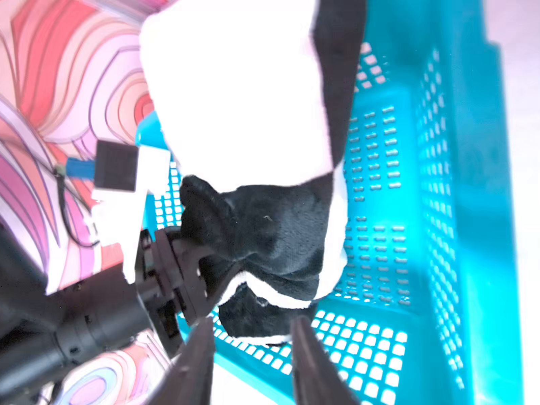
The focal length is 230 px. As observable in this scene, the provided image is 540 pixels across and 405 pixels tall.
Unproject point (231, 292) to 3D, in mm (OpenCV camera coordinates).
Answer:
(-37, 79, 213)

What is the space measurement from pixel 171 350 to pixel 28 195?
16.73 inches

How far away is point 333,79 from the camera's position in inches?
4.97

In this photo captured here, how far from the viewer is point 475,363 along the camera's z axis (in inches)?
4.08

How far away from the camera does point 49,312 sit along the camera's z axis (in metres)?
0.155

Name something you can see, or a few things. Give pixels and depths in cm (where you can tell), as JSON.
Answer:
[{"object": "teal basket", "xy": [470, 210]}, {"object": "pillowcase", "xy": [259, 224], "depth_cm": 16.2}]

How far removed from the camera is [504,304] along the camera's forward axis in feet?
0.311

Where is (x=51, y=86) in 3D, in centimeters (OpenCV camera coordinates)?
(-38.4, -18.9, 38.1)

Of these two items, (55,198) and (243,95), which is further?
(55,198)

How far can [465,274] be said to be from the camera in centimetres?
10.1

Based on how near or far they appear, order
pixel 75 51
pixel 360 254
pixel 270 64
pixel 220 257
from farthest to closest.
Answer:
pixel 75 51 → pixel 360 254 → pixel 220 257 → pixel 270 64

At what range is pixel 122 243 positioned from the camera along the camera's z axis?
0.556ft

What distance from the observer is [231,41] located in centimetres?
12.5

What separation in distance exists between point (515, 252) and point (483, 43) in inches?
3.01

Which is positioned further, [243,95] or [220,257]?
[220,257]

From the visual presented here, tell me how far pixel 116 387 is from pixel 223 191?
731 millimetres

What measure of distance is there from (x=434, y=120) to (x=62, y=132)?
551mm

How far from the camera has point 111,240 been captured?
0.172m
